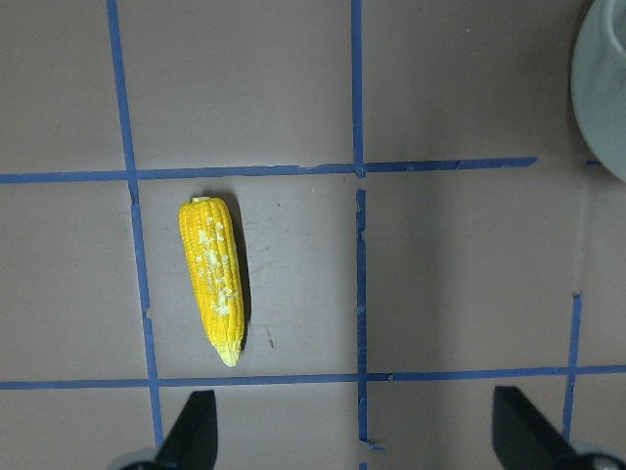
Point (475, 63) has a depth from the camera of 45cm.
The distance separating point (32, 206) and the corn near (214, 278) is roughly 21cm.
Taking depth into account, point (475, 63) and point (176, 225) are 35cm apart.
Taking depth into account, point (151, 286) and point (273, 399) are 19cm apart.
